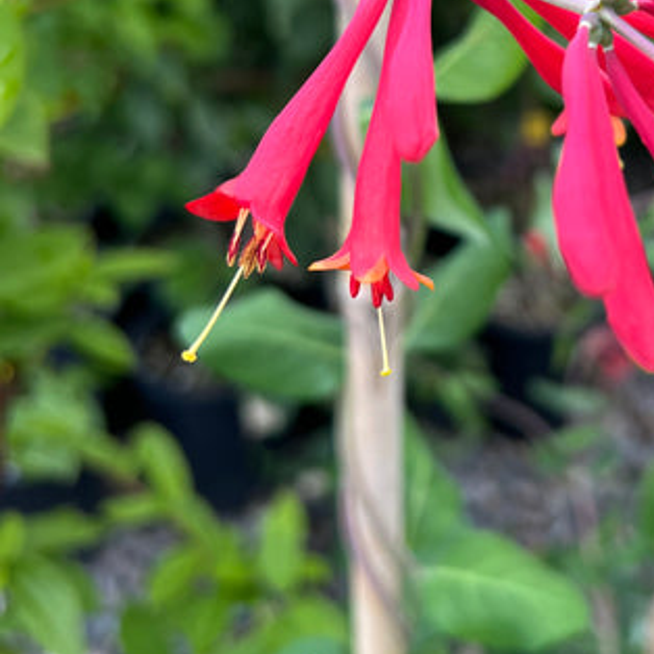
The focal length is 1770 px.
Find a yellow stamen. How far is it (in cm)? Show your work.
Location: (213, 317)
Edges: (188, 361), (242, 269)
Size in the image = √((242 - 188)² + (361 - 269)²) = 107 px
True size ≈ 1.6 cm
Depth = focal length × true size / size in the image = 1770 × 1.6 / 107 = 26.5 cm
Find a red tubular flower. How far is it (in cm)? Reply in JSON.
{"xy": [392, 134], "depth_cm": 22.6}
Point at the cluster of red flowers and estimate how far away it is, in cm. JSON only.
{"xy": [640, 88], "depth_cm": 23.9}
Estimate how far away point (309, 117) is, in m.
0.237
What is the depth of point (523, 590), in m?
0.362
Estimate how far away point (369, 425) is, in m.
0.339
